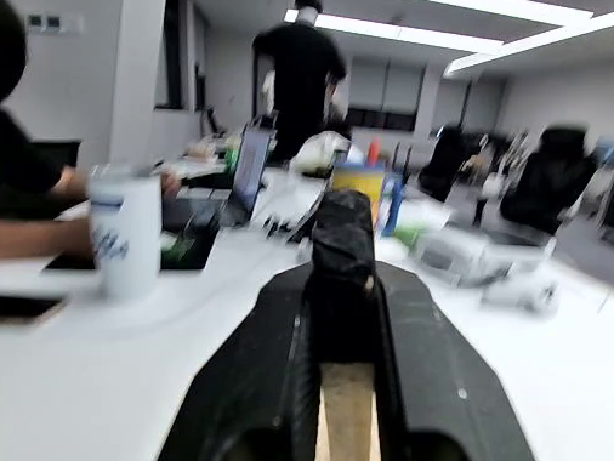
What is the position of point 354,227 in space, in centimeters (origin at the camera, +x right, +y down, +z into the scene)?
(1.1, -0.1, 8.1)

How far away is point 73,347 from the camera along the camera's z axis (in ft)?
1.39

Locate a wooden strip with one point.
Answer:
[348,440]

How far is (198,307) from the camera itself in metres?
0.53

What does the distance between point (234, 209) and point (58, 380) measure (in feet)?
2.13

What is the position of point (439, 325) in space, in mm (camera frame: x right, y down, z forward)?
(24, 17, 63)

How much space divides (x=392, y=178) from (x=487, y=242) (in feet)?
0.71

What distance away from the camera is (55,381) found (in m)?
0.37

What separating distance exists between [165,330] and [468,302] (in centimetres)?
46.3

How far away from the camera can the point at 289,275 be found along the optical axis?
0.272ft

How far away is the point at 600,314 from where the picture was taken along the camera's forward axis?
0.57 metres

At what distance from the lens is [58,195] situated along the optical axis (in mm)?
1035

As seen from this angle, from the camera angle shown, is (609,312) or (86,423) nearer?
(86,423)

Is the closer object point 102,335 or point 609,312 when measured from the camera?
point 102,335

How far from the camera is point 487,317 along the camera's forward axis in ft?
1.79

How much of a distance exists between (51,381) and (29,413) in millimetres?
42

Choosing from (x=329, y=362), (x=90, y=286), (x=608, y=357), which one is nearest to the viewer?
(x=329, y=362)

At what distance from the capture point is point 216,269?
665mm
